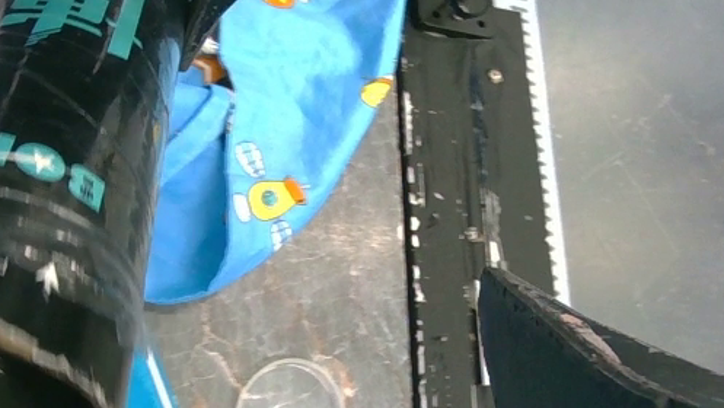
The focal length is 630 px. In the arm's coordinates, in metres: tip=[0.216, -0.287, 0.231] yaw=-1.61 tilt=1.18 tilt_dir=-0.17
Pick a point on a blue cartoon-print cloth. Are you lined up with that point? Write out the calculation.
Blue cartoon-print cloth: at (267, 137)
Where the gripper would land, going straight down: (180, 342)
Offset right in the image ≈ 0.042 m
Offset up in the image ≈ 0.115 m
Image right, in the arm's axes = (cos(yaw), sin(yaw)) = (cos(-1.61), sin(-1.61)) = (-0.039, -0.999)
Image up, in the arm's axes = (-sin(yaw), cos(yaw)) = (0.999, -0.039)
Move = offset right × image right + offset up × image up = 0.042 × (-0.039, -0.999) + 0.115 × (0.999, -0.039) = (0.113, -0.046) m
Goal = tip + move = (0.216, -0.287) + (0.113, -0.046) = (0.329, -0.333) m
Length of the move = √(0.113² + (-0.046)²) = 0.122 m
Lined up (within 0.02 m)? 0.122 ≥ 0.02, so no
